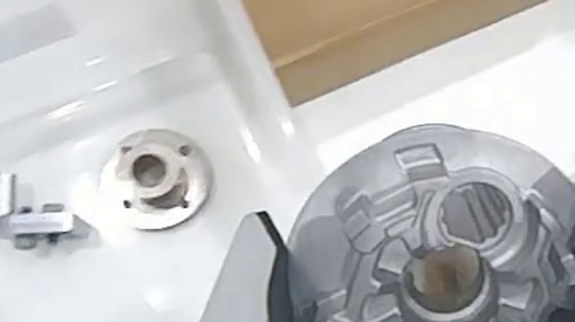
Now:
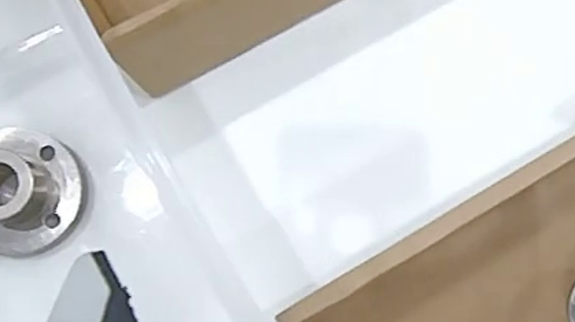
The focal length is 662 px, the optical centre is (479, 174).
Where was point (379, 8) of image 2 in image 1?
[444, 62]
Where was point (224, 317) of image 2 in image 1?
hidden
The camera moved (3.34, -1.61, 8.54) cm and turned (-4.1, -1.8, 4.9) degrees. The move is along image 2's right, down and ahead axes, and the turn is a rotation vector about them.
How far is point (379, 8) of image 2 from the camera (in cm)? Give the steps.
Match in image 1: (444, 62)
Lens distortion: small
Without the rotation = (444, 62) rotated by (4.1, 1.8, -4.9) degrees = (453, 15)
Parallax in x = 453 − 379 = 74 px
Pixels from centre = 453 − 479 = -26 px
Depth = (focal length × move right − pixels from centre × move ahead) / parallax = (662 × 3.34 − (-26) × 8.54) / 74 = (2211.08 − (-222.04)) / 74 = 2433.12 / 74 = 32.9 cm
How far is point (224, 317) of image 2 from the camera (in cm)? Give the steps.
Match in image 1: hidden, so can't triangulate
Depth ≈ 29.3 cm
